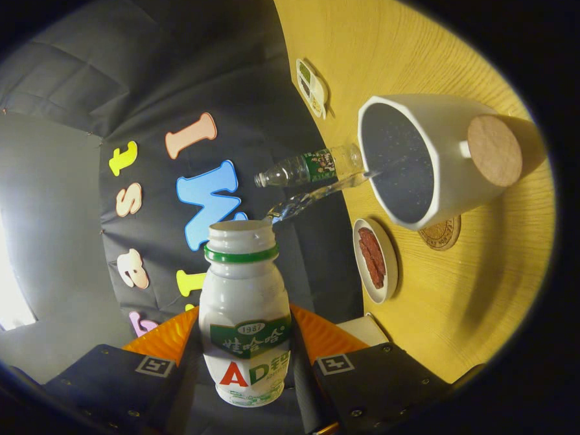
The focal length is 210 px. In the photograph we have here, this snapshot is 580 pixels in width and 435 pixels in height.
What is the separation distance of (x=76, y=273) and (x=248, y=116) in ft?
4.676

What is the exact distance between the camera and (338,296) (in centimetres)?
62.8

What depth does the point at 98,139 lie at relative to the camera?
877 millimetres

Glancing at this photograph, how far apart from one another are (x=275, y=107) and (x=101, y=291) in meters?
1.533

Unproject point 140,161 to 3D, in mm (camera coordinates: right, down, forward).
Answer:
(-735, -341, 846)

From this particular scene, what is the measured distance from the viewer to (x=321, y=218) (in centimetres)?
65.6

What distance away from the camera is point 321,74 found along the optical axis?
0.991ft

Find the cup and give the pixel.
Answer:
[434, 155]

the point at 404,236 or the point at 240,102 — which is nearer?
the point at 404,236

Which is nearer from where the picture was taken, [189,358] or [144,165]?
[189,358]

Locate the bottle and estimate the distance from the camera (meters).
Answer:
(245, 312), 0.093 meters

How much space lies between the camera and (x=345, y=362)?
0.212 feet

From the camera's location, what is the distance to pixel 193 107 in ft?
2.615

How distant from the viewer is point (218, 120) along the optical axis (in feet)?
2.558

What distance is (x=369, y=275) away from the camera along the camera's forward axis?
37.8 centimetres

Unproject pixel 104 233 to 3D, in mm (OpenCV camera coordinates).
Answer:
(-1070, 100, 887)

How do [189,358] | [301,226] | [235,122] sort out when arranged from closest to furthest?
[189,358]
[301,226]
[235,122]

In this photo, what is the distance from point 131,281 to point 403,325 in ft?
3.840

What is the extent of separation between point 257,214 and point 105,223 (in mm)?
951
